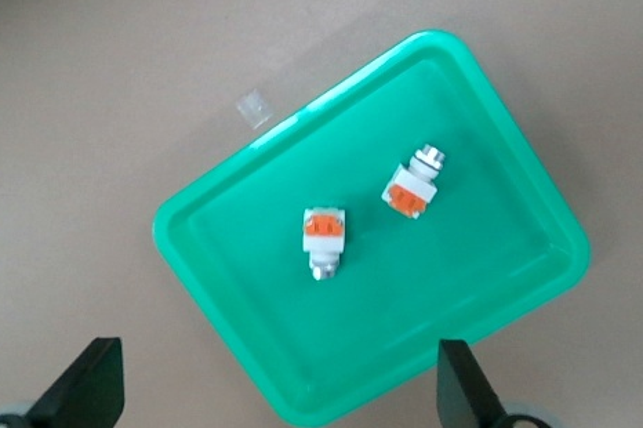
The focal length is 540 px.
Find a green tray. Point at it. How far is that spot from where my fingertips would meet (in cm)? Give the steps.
Where the fingertips would meet: pixel (282, 351), depth ≈ 16.4 cm
Green tray: pixel (497, 246), depth ≈ 49.3 cm
Ahead = object depth - fingertip depth = 49.3 - 16.4 = 32.9 cm
Right of the fingertips ≈ 17.8 cm
Down from the fingertips ≈ 2.7 cm
Distance = sqrt(ahead^2 + right^2 + down^2) = sqrt(32.9^2 + 17.8^2 + 2.7^2) = 37.5 cm
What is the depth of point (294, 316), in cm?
52.3
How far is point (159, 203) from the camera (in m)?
0.518
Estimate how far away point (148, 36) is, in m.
0.495
